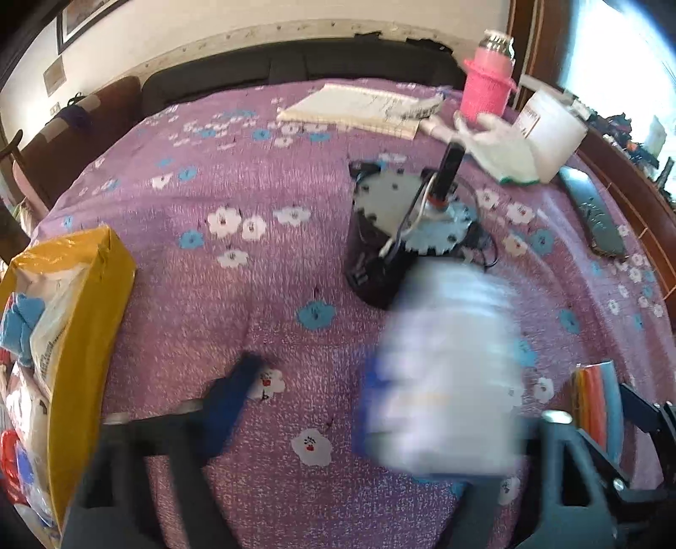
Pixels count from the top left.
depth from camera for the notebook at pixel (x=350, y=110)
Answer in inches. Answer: 12.2 inches from the camera.
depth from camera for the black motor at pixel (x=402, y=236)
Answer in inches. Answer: 3.9 inches from the camera.
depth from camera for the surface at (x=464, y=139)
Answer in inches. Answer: 9.4 inches from the camera.
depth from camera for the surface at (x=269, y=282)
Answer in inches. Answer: 5.8 inches from the camera.
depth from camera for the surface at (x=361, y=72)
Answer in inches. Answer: 38.8 inches from the camera.
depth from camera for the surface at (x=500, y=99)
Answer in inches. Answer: 10.9 inches from the camera.
